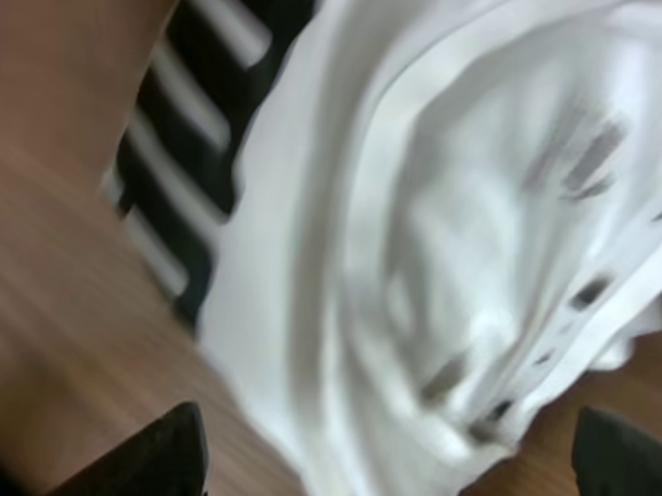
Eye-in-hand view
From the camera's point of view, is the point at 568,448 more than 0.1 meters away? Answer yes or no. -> Yes
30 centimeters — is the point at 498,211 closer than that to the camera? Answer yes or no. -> Yes
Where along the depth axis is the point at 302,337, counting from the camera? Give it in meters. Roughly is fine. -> 0.21 meters
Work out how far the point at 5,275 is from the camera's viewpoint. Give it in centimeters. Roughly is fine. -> 36 centimeters
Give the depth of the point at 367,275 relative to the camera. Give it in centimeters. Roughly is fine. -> 20 centimeters
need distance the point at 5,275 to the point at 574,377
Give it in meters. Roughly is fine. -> 0.34 meters
